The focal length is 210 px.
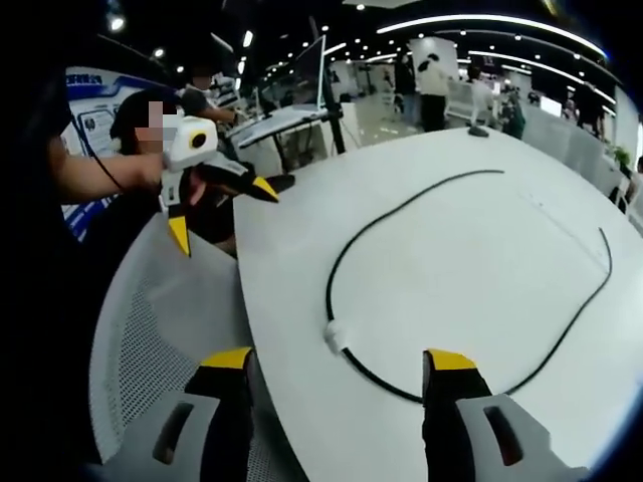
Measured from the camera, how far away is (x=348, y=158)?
58.3cm

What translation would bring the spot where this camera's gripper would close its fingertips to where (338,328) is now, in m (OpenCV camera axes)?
(0.004, 0.026, 0.096)

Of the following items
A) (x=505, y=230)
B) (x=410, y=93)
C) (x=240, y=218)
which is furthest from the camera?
(x=410, y=93)

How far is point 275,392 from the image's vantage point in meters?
0.18

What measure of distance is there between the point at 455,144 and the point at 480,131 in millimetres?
261

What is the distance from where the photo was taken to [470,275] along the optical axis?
235 mm

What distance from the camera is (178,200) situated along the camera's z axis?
0.21 meters

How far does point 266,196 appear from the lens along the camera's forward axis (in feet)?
1.04

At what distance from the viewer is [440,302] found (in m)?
0.22

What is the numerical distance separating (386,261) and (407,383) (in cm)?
16.3

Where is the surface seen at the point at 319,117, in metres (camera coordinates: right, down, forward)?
(-0.030, -0.366, 0.513)

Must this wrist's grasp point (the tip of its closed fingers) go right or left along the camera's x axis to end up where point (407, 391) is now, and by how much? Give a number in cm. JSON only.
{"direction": "right", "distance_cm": 6.9}

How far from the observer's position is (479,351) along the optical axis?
0.542ft

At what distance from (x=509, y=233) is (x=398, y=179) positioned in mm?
266

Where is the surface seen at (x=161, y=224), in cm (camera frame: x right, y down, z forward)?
(-24.6, -3.6, 23.5)

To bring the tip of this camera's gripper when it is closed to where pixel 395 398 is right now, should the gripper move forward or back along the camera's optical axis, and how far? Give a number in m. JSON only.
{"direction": "forward", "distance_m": 0.033}

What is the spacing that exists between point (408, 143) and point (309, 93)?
0.36 metres

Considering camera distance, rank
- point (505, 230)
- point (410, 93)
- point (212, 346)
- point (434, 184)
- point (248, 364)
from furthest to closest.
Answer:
point (410, 93)
point (434, 184)
point (505, 230)
point (212, 346)
point (248, 364)

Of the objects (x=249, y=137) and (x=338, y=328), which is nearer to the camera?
(x=338, y=328)

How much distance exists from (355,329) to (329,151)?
6.604 feet

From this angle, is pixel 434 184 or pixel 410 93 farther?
pixel 410 93

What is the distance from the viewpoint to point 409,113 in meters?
3.26

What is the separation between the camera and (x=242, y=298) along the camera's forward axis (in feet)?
1.02

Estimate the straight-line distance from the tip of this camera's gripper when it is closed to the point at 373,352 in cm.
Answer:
9.5

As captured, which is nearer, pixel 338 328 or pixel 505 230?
pixel 338 328

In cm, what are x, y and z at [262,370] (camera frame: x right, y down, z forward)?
(-7.6, 13.6, 20.2)

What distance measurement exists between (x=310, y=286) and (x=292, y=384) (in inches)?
5.09
